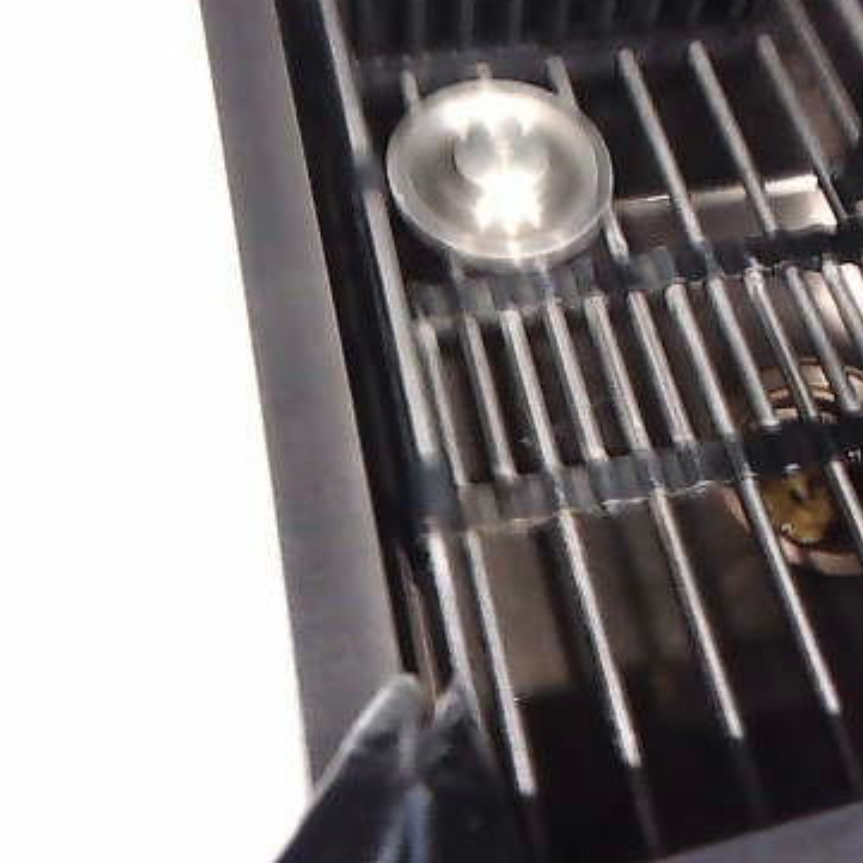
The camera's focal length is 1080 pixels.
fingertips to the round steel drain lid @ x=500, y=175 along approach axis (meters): 0.311
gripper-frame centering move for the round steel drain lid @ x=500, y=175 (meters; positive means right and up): -0.006, -0.079
